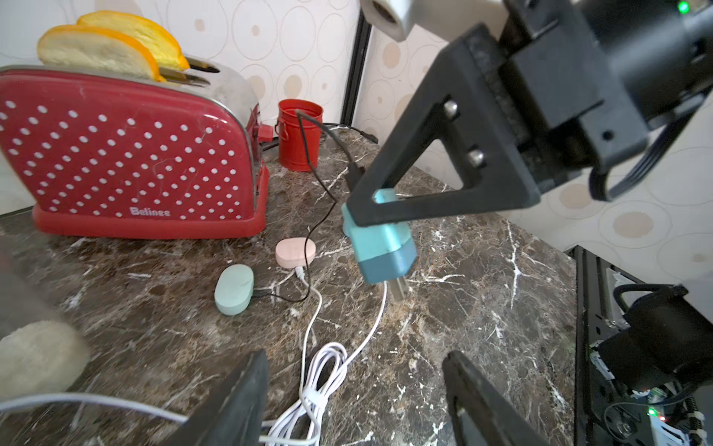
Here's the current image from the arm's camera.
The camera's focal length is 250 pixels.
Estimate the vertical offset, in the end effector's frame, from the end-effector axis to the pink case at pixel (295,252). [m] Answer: Down by 0.115 m.
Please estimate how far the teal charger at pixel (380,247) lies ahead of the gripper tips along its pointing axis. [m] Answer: Around 0.050 m.
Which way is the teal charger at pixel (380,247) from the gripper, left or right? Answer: Right.
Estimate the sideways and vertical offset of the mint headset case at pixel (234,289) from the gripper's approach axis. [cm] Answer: Left by 14.6 cm, down by 11.8 cm.
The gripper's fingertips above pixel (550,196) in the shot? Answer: No.
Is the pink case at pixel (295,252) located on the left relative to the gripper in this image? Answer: Yes.
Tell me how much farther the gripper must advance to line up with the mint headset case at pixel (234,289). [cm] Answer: Around 17.6 cm.
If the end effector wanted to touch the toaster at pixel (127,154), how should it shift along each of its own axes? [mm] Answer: Left by 251 mm, up by 27 mm, forward by 217 mm.
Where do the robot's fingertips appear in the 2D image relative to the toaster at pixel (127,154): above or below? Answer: Below.
